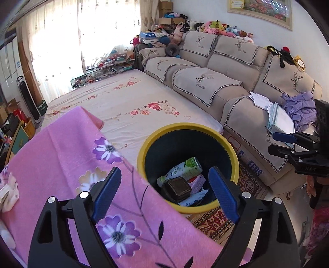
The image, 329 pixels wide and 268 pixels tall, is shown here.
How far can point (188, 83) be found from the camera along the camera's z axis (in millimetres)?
1162

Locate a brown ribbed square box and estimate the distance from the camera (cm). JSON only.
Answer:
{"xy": [178, 186], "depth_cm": 31.8}

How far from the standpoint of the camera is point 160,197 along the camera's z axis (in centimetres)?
17.6

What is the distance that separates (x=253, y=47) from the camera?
868mm

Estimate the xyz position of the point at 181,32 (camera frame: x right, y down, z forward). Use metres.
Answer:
(0.314, -1.809, 1.663)

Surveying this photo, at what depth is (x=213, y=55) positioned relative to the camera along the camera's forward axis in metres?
1.349

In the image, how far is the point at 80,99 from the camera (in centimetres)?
142.2

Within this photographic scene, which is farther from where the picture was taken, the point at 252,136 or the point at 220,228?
the point at 252,136

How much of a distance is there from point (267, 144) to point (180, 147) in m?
0.719

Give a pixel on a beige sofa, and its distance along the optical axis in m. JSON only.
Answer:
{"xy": [226, 82], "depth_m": 1.028}

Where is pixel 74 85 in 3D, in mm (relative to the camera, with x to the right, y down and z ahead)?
(-1595, -920, 1742)

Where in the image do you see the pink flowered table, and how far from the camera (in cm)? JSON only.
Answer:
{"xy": [61, 154], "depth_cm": 20.4}

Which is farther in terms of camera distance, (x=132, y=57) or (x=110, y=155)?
(x=132, y=57)

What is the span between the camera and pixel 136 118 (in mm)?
1097

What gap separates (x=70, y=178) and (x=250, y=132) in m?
0.996

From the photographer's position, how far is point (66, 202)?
58 millimetres

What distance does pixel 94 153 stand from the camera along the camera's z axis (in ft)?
0.675

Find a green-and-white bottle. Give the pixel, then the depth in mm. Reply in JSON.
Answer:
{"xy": [185, 169], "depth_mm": 364}

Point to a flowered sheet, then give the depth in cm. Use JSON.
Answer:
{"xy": [127, 103], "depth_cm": 127.7}

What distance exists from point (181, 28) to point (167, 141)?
2.326 m

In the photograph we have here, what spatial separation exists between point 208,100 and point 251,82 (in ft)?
2.058

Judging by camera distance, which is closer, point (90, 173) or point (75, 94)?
point (90, 173)
